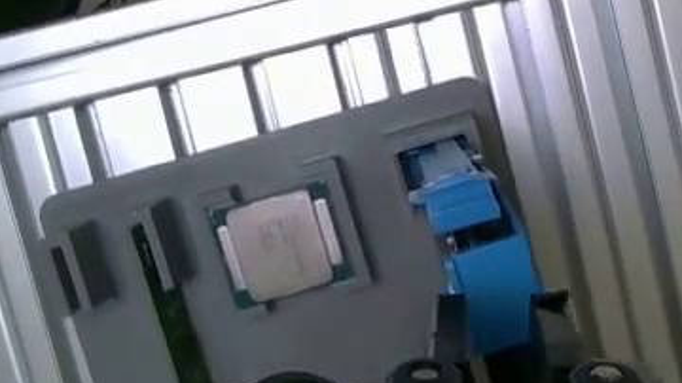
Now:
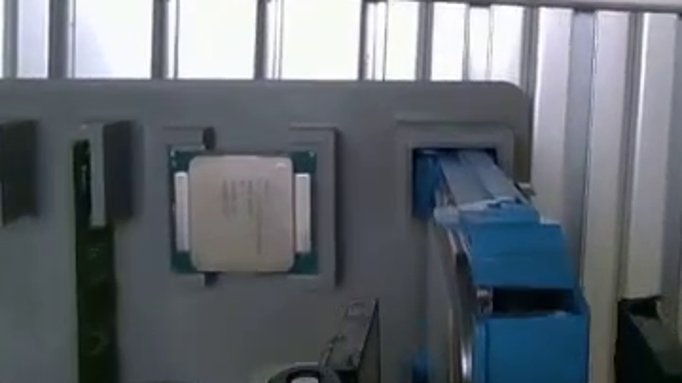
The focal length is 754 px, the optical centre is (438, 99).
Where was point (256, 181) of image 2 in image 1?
[283, 216]
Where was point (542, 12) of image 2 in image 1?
[476, 11]
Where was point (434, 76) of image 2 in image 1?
[404, 89]
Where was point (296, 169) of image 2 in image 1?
[313, 198]
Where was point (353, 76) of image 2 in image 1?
[338, 109]
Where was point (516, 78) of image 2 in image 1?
[471, 71]
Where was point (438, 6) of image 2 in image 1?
[390, 32]
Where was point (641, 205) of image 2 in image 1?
[603, 145]
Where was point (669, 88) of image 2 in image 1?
[598, 42]
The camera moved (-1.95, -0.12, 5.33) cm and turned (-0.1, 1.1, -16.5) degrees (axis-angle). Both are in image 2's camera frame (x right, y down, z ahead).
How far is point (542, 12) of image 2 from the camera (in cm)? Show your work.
Same point in image 1: (476, 11)
Lens distortion: small
Without the rotation = (476, 11) rotated by (0.1, -1.1, 16.5) degrees = (485, 22)
Disparity in x = 485 - 542 = -57 px
Pixels from centre = 485 - 438 = 47 px
Depth = (focal length * move right - pixels from centre * move ahead) / disparity = (754 * (-1.95) - 47 * 5.33) / (-57) = (-1470.3 - 250.51) / (-57) = -1720.81 / (-57) = 30.2 cm
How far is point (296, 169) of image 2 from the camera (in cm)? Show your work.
Same point in image 1: (313, 198)
Lens distortion: small
Without the rotation = (313, 198) rotated by (0.1, -1.1, 16.5) degrees = (275, 155)
Disparity in x = 275 - 296 = -21 px
Pixels from centre = 275 - 438 = -163 px
Depth = (focal length * move right - pixels from centre * move ahead) / disparity = (754 * (-1.95) - (-163) * 5.33) / (-21) = (-1470.3 - (-868.79)) / (-21) = -601.51 / (-21) = 28.6 cm
